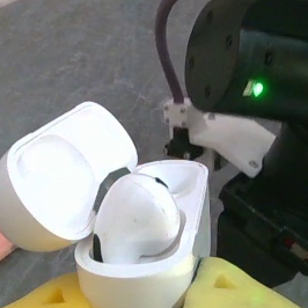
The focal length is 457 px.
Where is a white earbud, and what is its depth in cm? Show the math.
Location: (139, 212)
Opposite edges: (96, 217), (181, 217)
Size in pixels = 181 − 96 = 85 px
Actual size ≈ 1.5 cm
Depth = focal length × actual size / size in pixels = 457 × 1.5 / 85 = 8.1 cm
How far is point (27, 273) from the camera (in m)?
0.369
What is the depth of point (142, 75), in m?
0.596
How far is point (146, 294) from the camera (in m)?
0.073
